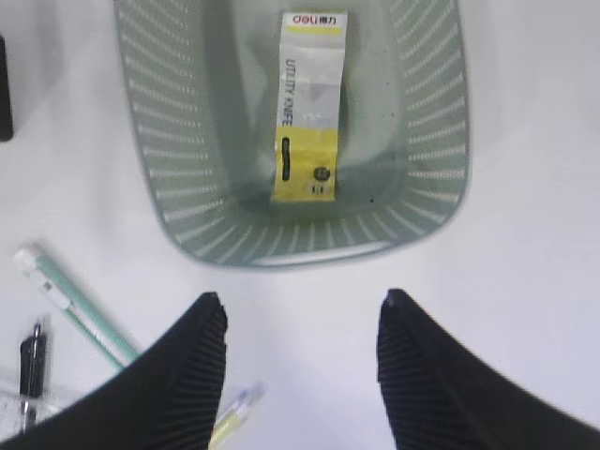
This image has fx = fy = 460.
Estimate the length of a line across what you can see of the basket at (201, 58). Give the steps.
Actual span ≈ 15.3 cm
Edge pixels: (135, 133), (468, 133)
Span in pixels = 468 - 135 = 333 px
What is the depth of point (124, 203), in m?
0.31
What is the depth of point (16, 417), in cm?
32.2
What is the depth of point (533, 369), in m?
0.30
